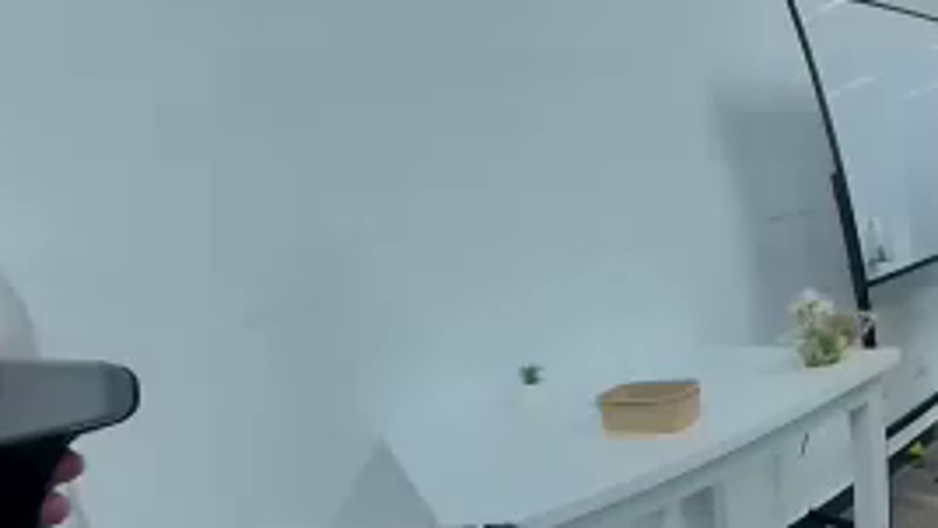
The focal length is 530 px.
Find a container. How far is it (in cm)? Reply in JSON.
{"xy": [652, 403], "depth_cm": 82.7}
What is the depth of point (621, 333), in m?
1.410
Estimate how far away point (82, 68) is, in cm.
105.6
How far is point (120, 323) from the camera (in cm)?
103.3
